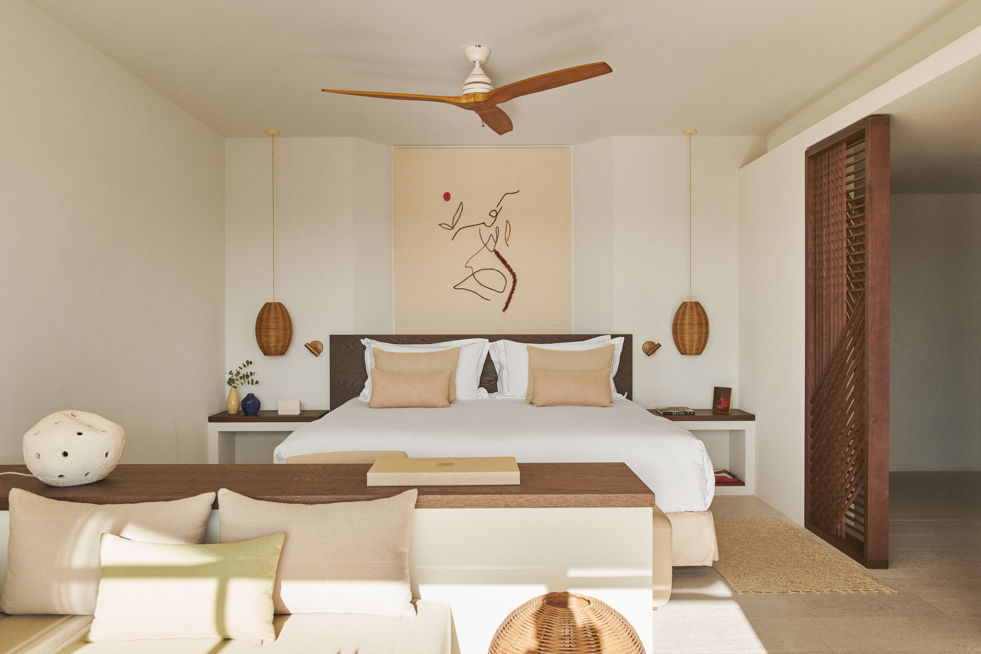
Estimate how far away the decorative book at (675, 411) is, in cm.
542.4
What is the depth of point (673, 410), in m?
5.412
